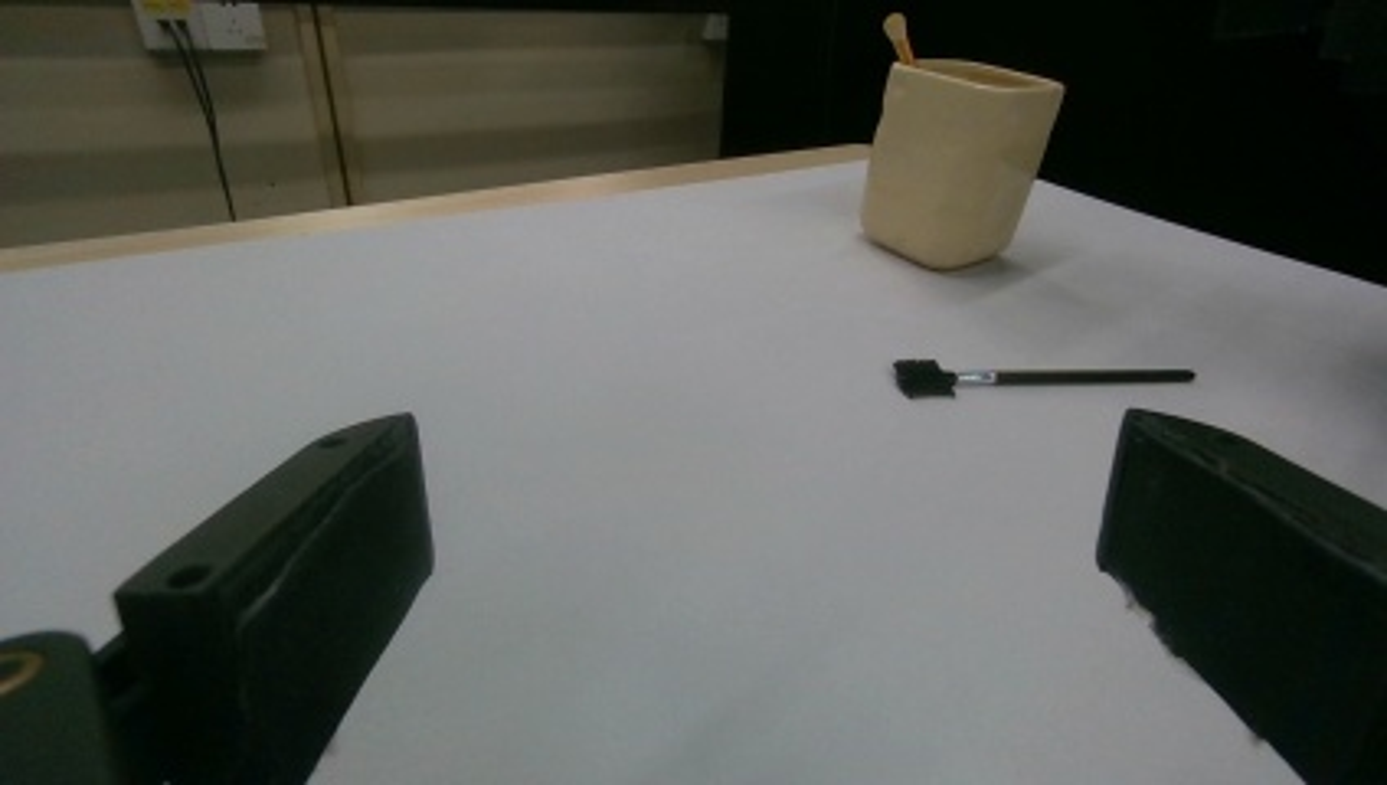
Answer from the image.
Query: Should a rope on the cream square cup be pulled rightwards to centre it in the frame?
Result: no
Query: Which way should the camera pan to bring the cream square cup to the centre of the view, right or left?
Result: right
